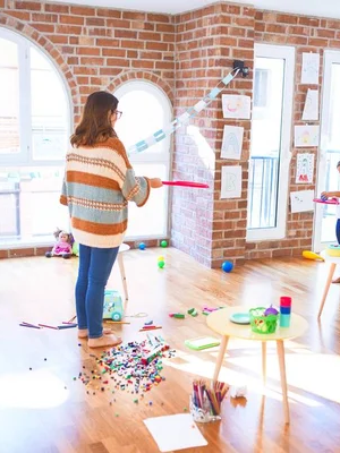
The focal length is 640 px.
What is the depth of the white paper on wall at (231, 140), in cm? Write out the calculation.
Opposite edges: (234, 125), (230, 159)
True size ≈ 30.0 cm
Size in pixels = sqrt((234 - 230)^2 + (159 - 125)^2) = 34 px
Distance from the camera = focal length * true size / size in pixels = 640 * 30.0 / 34 = 564.7 cm
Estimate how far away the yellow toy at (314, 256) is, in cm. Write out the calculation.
Opposite edges: (301, 254), (323, 258)
True size ≈ 21.8 cm
Size in pixels = sqrt((323 - 301)^2 + (258 - 254)^2) = 22 px
Distance from the camera = focal length * true size / size in pixels = 640 * 21.8 / 22 = 634.2 cm
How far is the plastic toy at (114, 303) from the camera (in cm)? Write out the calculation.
Opposite edges: (114, 289), (113, 321)
True size ≈ 20.5 cm
Size in pixels = sqrt((114 - 113)^2 + (321 - 289)^2) = 32 px
Distance from the camera = focal length * true size / size in pixels = 640 * 20.5 / 32 = 410.0 cm
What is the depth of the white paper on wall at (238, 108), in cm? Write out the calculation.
Opposite edges: (221, 106), (251, 106)
True size ≈ 25.8 cm
Size in pixels = 251 - 221 = 30 px
Distance from the camera = focal length * true size / size in pixels = 640 * 25.8 / 30 = 550.4 cm
